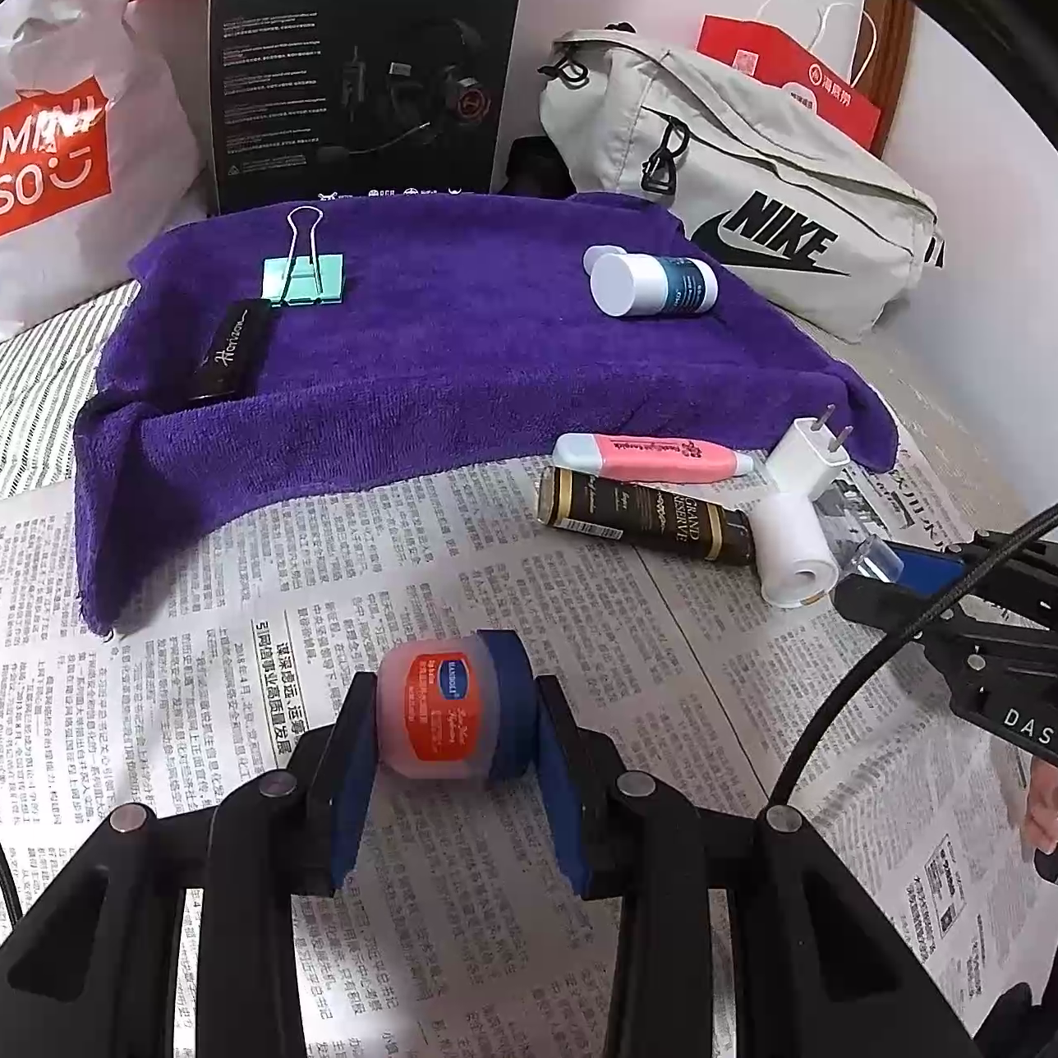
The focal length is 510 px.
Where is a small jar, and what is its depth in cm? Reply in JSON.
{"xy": [455, 703], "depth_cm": 10.5}
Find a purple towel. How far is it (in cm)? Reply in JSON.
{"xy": [464, 344], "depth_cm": 20.9}
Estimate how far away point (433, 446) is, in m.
0.157
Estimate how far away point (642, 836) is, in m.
0.065
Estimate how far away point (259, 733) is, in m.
0.117
